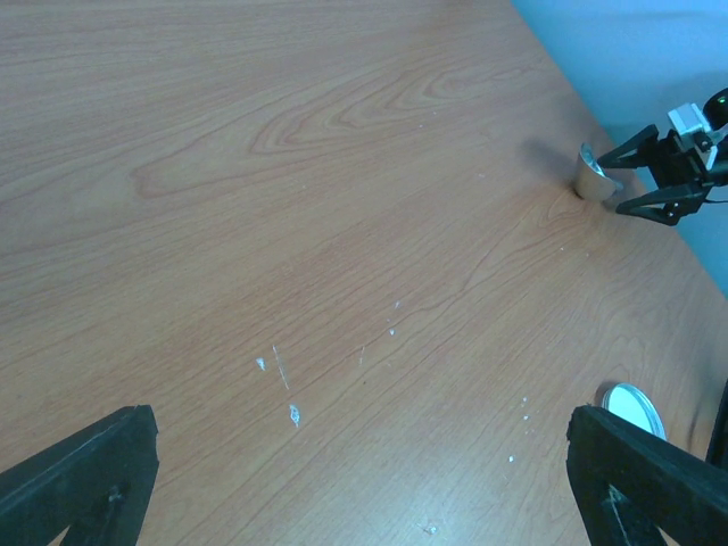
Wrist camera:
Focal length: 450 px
Input: How far is the surface at (398, 145) beyond the surface at (321, 243) as seen from the camera, in mm? Digits only.
Output: 93
